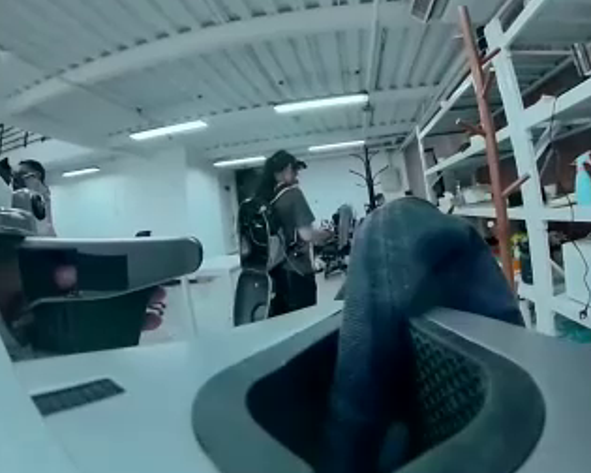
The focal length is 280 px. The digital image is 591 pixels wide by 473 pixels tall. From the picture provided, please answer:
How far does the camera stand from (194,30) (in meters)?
2.12

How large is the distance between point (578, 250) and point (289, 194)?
5.214 feet

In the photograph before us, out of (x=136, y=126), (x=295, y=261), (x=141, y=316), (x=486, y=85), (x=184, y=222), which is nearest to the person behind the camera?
(x=141, y=316)

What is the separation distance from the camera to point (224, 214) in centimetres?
581.9

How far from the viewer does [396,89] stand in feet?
11.61

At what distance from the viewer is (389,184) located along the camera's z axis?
5.93 meters

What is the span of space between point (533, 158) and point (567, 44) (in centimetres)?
75.3

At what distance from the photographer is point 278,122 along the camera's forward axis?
180.11 inches

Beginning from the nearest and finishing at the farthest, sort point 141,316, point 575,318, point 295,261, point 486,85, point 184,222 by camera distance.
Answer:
1. point 141,316
2. point 486,85
3. point 575,318
4. point 295,261
5. point 184,222

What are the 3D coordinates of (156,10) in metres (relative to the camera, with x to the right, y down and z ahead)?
(-1.262, -1.703, 1.849)

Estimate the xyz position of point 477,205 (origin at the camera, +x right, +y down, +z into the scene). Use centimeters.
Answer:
(134.0, -18.2, 182.0)

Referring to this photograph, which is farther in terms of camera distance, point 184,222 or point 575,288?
point 184,222

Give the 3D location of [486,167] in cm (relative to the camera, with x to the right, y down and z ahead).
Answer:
(189.0, -62.4, 233.4)

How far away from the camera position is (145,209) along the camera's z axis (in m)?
5.45

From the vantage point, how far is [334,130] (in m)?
4.86

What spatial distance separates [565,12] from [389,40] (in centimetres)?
215.6

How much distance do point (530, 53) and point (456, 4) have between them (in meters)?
0.86

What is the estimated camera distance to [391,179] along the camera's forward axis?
5925 millimetres

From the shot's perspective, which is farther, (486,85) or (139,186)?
(139,186)

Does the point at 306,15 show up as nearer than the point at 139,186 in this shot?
Yes

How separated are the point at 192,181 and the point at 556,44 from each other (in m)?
5.68

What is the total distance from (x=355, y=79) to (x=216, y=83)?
1790 mm

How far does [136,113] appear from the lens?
385.5cm
